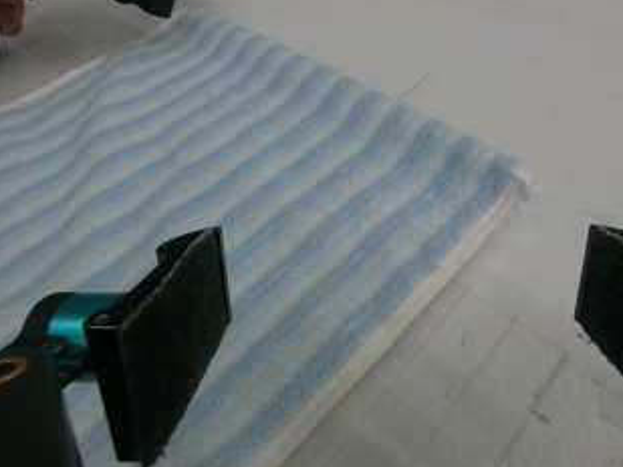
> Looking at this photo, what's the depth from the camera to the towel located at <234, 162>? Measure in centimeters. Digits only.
22.3
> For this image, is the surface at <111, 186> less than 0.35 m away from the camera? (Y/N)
Y
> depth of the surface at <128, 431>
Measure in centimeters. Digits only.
7.0
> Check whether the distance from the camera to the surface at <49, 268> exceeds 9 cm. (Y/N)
Y
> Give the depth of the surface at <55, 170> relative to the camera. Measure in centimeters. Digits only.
24.0
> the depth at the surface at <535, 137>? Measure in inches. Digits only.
7.9
